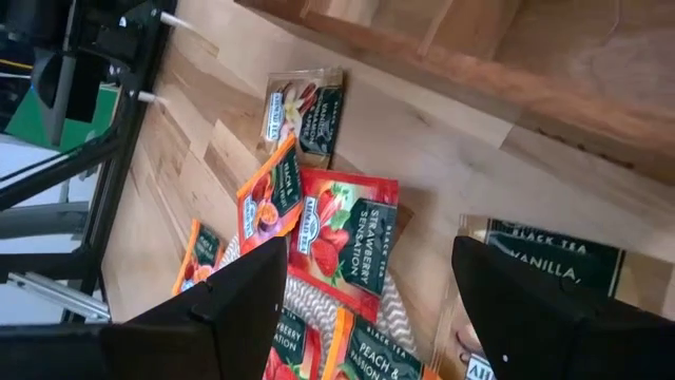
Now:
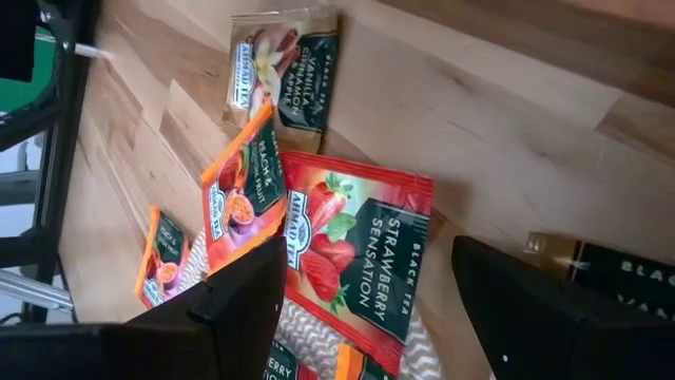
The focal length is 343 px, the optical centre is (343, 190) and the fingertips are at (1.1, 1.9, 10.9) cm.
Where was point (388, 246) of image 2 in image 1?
[370, 229]
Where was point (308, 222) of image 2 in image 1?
[317, 218]
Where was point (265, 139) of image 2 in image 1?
[289, 161]
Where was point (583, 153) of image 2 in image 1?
[494, 164]
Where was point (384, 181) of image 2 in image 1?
[369, 185]
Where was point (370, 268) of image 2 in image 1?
[359, 246]
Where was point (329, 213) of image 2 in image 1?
[332, 211]
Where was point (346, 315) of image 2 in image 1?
[342, 284]
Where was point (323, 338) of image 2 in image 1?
[325, 308]
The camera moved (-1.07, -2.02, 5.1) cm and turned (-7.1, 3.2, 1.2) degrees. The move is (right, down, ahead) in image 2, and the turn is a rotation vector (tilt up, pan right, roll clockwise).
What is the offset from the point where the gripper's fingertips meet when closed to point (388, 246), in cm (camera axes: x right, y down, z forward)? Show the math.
Same point in image 1: (370, 229)
Lens distortion: small
Corrected for the turn = (370, 229) rotated by (7.1, -3.2, -1.2) degrees = (351, 186)
Shift in y = 186 − 246 = -60 px
Pixels from centre = 186 − 190 = -4 px
Depth = (focal length × move down − pixels from centre × move ahead) ÷ shift = (343 × (-2.02) − (-4) × 5.1) ÷ (-60) = (-692.86 − (-20.4)) ÷ (-60) = -672.46 ÷ (-60) = 11.2 cm
Right of the camera = (x − centre x) × depth ÷ focal length = (388 − 343) × 11.2 ÷ 343 = 1.5 cm
Down from the camera = (y − centre y) × depth ÷ focal length = (246 − 190) × 11.2 ÷ 343 = 1.8 cm
From the fingertips = (right, down, depth) − fingertips = (1.5, 1.8, 11.2) − (1.1, 1.9, 10.9) = (0.4, -0.1, 0.3) cm
Would the fingertips close on that exact spot? yes
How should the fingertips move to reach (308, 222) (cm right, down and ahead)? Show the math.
Same point in image 1: (317, 218)
Lens distortion: small
Corrected for the turn = (317, 218) rotated by (7.1, -3.2, -1.2) degrees = (298, 176)
Shift in y = 176 − 222 = -46 px
Pixels from centre = 176 − 190 = -14 px
Depth = (focal length × move down − pixels from centre × move ahead) ÷ shift = (343 × (-2.02) − (-14) × 5.1) ÷ (-46) = (-692.86 − (-71.4)) ÷ (-46) = -621.46 ÷ (-46) = 13.5 cm
Right of the camera = (x − centre x) × depth ÷ focal length = (308 − 343) × 13.5 ÷ 343 = -1.4 cm
Down from the camera = (y − centre y) × depth ÷ focal length = (222 − 190) × 13.5 ÷ 343 = 1.3 cm
From the fingertips = (right, down, depth) − fingertips = (-1.4, 1.3, 13.5) − (1.1, 1.9, 10.9) = (-2.5, -0.6, 2.6) cm
Would the fingertips close on that exact spot? no
